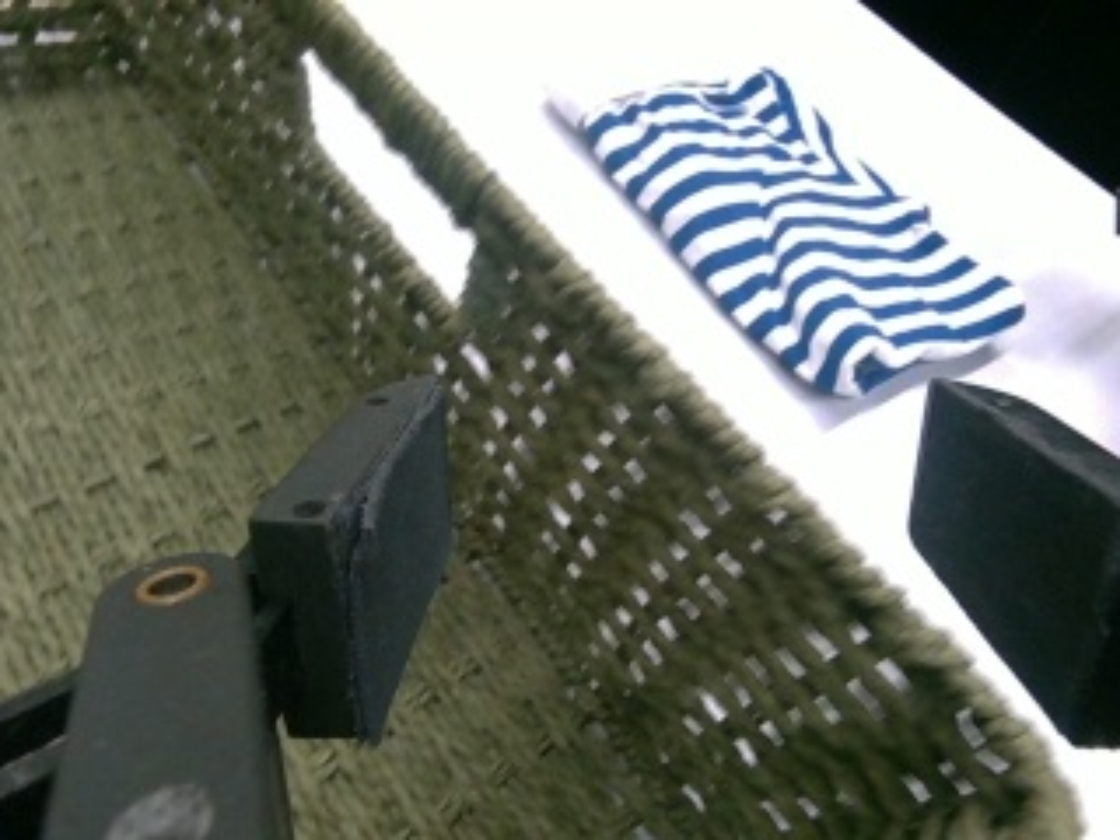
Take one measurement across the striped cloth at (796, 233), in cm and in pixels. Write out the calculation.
Real size ≈ 18.8 cm
Edge pixels: (641, 92), (934, 358)
Size in the image = √((934 − 641)² + (358 − 92)²) = 396 px
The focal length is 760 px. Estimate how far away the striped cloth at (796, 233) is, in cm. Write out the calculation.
Distance from the camera = focal length × real size ÷ size in the image = 760 × 18.8 ÷ 396 = 36.1 cm
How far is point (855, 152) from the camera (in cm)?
46.2
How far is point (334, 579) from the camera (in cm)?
6.9
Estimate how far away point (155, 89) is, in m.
0.294
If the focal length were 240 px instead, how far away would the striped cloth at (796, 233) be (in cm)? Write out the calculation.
Distance from the camera = focal length × real size ÷ size in the image = 240 × 18.8 ÷ 396 = 11.4 cm
